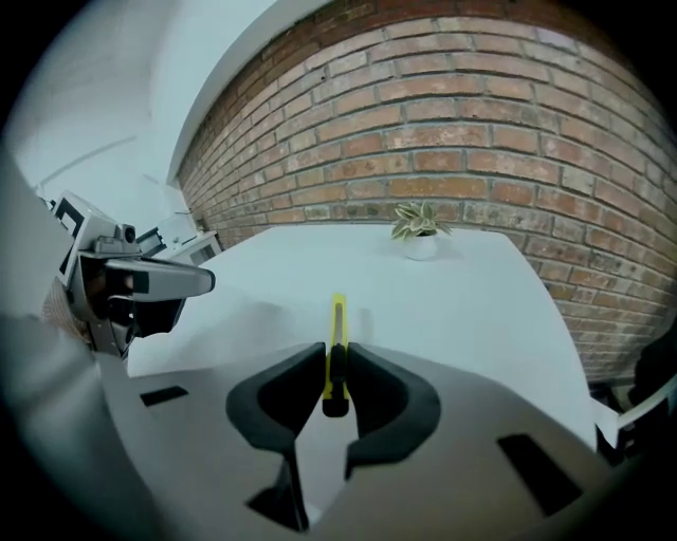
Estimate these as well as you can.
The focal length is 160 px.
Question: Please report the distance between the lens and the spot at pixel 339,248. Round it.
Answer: It's 33 cm away.

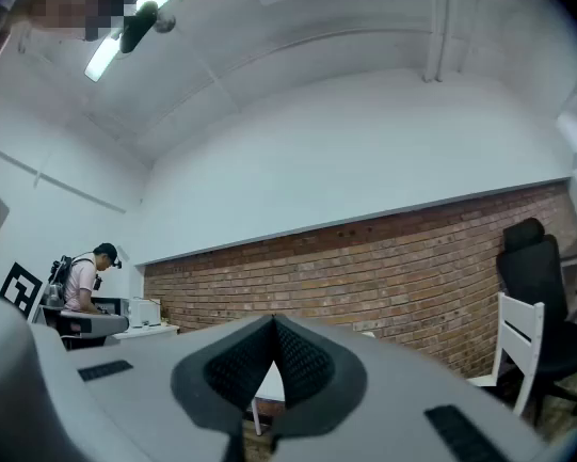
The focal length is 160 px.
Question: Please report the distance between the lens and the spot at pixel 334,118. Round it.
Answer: It's 117 cm away.

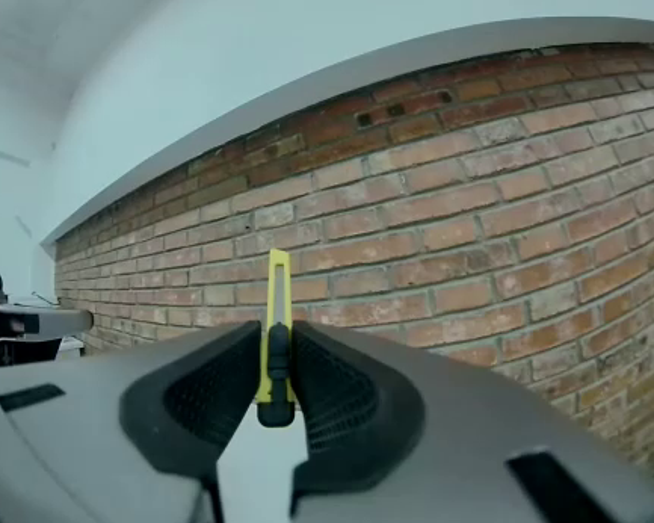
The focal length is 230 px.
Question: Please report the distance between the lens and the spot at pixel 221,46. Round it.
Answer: It's 41 cm away.

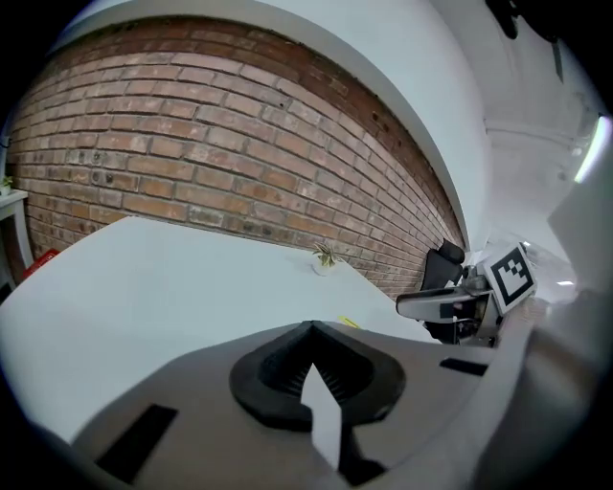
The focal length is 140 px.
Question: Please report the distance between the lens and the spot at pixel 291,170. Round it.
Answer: It's 42 cm away.

